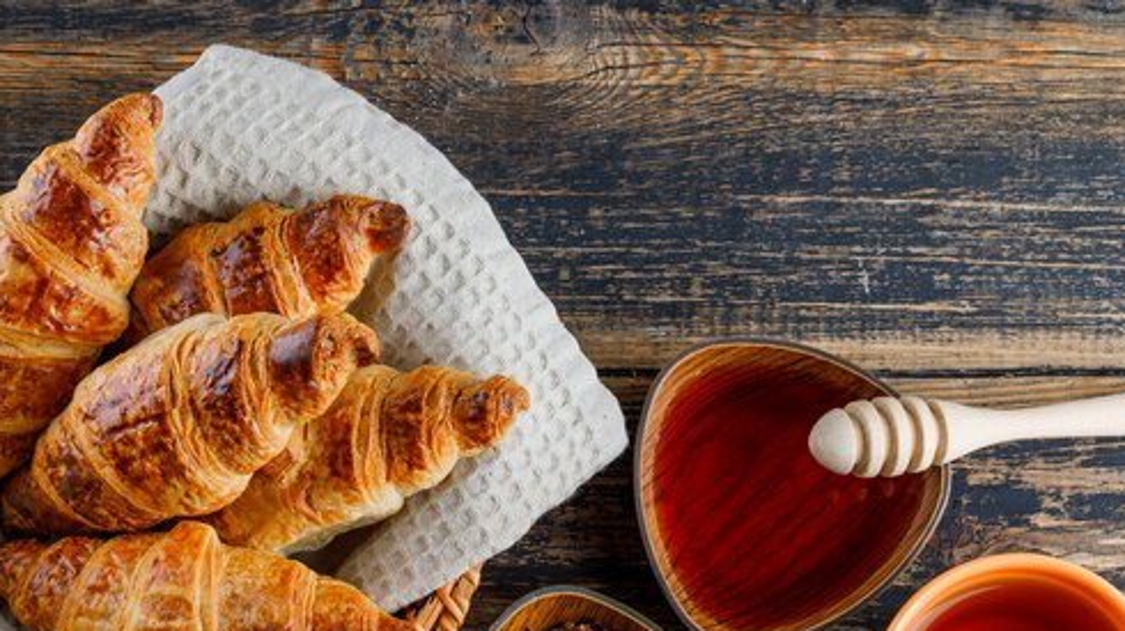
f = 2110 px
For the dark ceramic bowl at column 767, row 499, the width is 94 mm.
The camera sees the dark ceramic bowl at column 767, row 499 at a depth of 657 mm.
